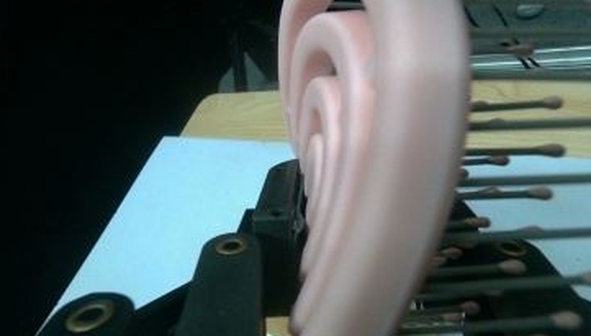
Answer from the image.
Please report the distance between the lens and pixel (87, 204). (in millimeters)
985 millimeters.
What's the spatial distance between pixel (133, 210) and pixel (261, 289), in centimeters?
45.8 centimeters.
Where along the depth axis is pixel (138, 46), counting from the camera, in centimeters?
108.8 centimeters.
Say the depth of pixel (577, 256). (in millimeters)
204 millimeters.
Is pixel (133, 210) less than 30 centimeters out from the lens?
No.
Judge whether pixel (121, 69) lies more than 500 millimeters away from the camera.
Yes.
